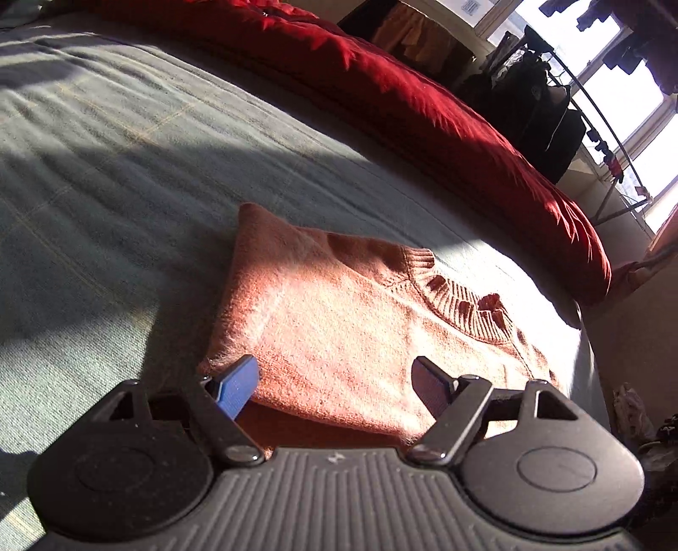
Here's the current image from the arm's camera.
Query: How far back from the lens is the spot at pixel x=117, y=240? Reply in plain English.
Result: I'd estimate 17.9 centimeters.
Query: Between the grey-green bedspread near x=106, y=170 and the spot at pixel x=357, y=398, what's the distance? Reply in plain English.
Result: 26.6 centimeters or so.
Query: Give me the range from the camera to the grey-green bedspread near x=106, y=170. Reply in plain English.
Result: Around 20.1 centimeters.
